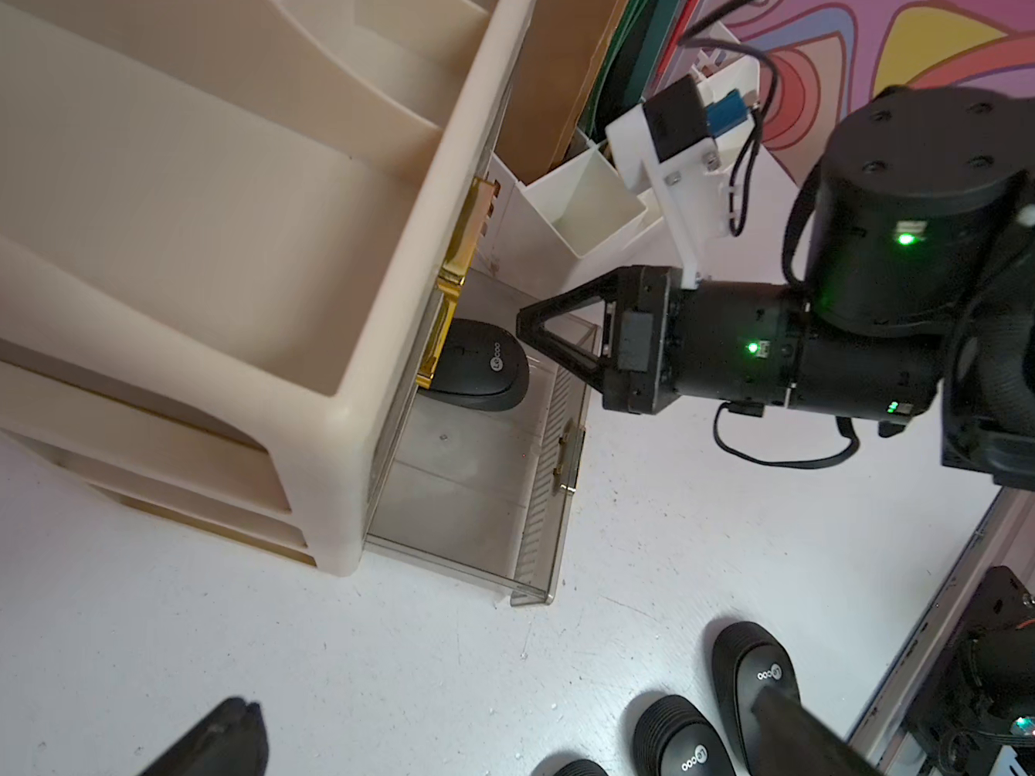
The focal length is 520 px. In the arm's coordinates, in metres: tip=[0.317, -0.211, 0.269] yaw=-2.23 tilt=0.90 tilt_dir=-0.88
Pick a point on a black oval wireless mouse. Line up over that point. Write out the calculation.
Black oval wireless mouse: at (688, 775)
Spot straight below the gripper: (392, 686)
Gap right in the image: about 0.190 m
Gap up in the image: about -0.050 m
Image right, in the arm's axes = (cos(yaw), sin(yaw)) = (cos(-2.23), sin(-2.23)) = (-0.612, -0.790)
Image up, in the arm's axes = (-sin(yaw), cos(yaw)) = (0.790, -0.612)
Move = gap right * image right + gap up * image up = 0.190 * (-0.612, -0.790) + (-0.050) * (0.790, -0.612) = (-0.156, -0.120) m
Goal = tip + move = (0.317, -0.211) + (-0.156, -0.120) = (0.161, -0.331) m
Length of the move = sqrt((-0.156)^2 + (-0.120)^2) = 0.197 m
Lined up to begin with (within 0.02 m)? 0.197 >= 0.02, so no
